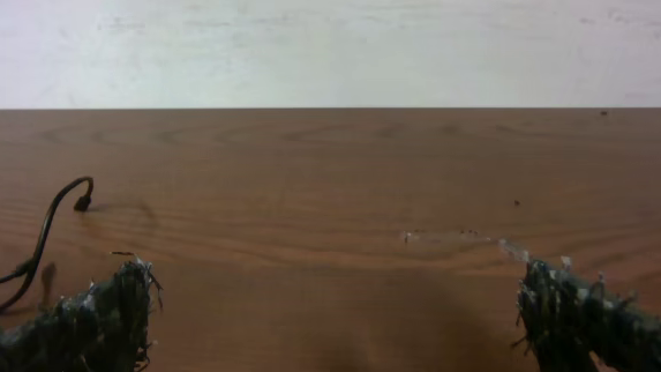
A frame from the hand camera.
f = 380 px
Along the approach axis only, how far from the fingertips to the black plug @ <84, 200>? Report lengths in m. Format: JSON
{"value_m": 0.288}

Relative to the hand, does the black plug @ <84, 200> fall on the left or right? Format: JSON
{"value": "left"}

